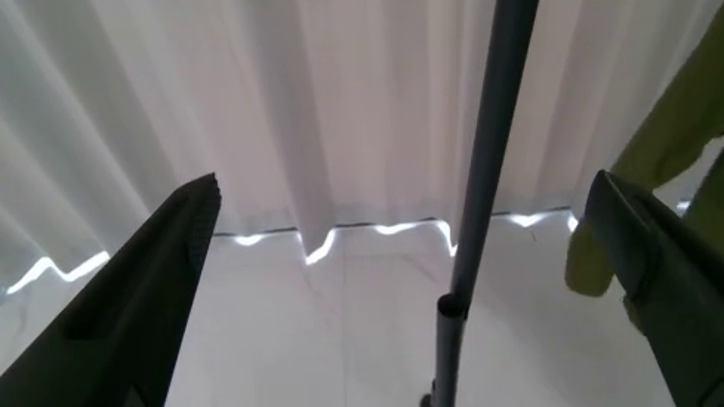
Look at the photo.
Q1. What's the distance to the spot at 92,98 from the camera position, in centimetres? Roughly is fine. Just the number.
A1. 103

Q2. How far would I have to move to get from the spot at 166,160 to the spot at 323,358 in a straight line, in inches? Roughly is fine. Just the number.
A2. 26

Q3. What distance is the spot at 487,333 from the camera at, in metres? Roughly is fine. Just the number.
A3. 1.21

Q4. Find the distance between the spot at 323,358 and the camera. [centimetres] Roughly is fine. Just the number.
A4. 120

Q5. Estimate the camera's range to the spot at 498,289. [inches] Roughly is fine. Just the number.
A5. 51

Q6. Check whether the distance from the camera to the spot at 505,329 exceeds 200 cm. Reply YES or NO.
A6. NO

